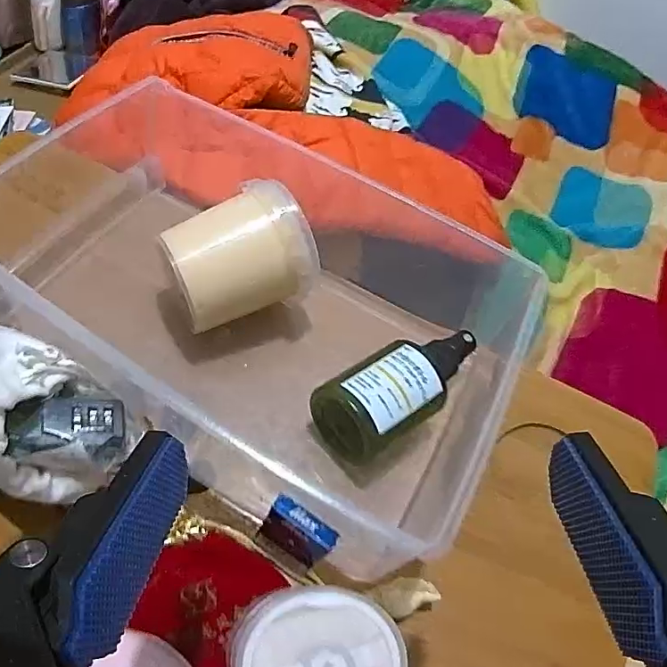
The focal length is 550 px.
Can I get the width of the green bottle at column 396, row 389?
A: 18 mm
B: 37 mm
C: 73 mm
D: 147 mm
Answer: B
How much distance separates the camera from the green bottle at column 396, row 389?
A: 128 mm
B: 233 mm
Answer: B
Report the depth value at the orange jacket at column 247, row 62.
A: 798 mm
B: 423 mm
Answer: B
